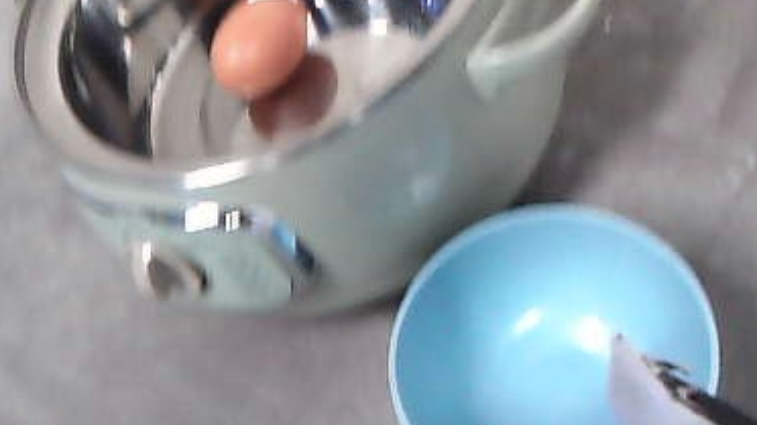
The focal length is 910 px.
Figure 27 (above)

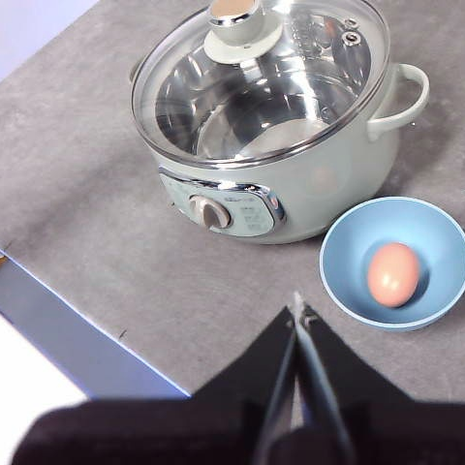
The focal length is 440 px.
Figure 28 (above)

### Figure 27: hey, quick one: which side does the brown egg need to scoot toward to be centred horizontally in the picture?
right

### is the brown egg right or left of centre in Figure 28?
right

